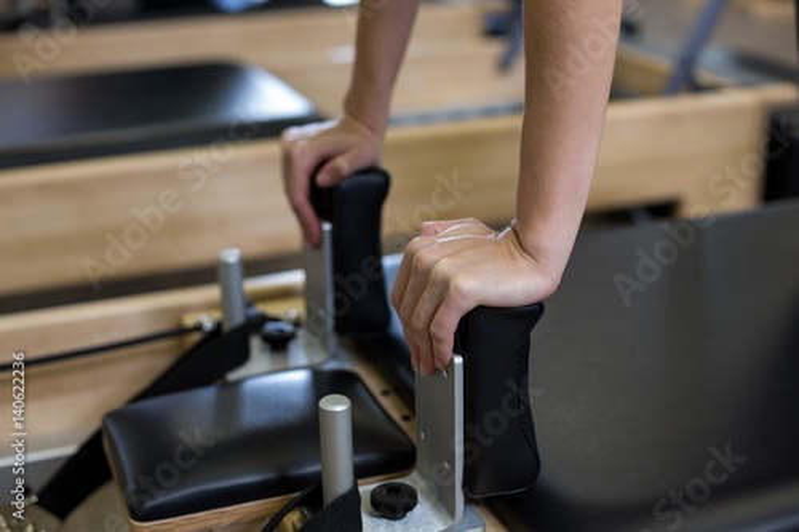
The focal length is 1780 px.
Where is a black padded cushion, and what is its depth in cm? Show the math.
Position in the image: (242, 443)
Endpoints: (111, 462), (398, 427)
Size in the image = √((398 - 111)² + (462 - 427)²) = 289 px
Physical size ≈ 26.8 cm
Distance from the camera = focal length · physical size / size in the image = 1780 · 26.8 / 289 = 165.1 cm
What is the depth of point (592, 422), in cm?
165.0
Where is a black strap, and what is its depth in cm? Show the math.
Position in the image: (168, 382)
Endpoints: (42, 507), (250, 323)
Size in the image = √((250 - 42)² + (507 - 323)²) = 278 px
Physical size ≈ 28.5 cm
Distance from the camera = focal length · physical size / size in the image = 1780 · 28.5 / 278 = 182.5 cm
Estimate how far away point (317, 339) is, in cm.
194.1
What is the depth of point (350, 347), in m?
1.946
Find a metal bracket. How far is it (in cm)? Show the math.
Position in the image: (435, 460)
Endpoints: (424, 529), (453, 355)
Size in the image = √((453 - 424)² + (529 - 355)²) = 176 px
Physical size ≈ 15.5 cm
Distance from the camera = focal length · physical size / size in the image = 1780 · 15.5 / 176 = 156.8 cm
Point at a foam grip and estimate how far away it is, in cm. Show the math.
Position in the image: (497, 400)
Endpoints: (497, 309), (499, 494)
Size in the image = √((499 - 497)² + (494 - 309)²) = 185 px
Physical size ≈ 16.0 cm
Distance from the camera = focal length · physical size / size in the image = 1780 · 16.0 / 185 = 153.9 cm
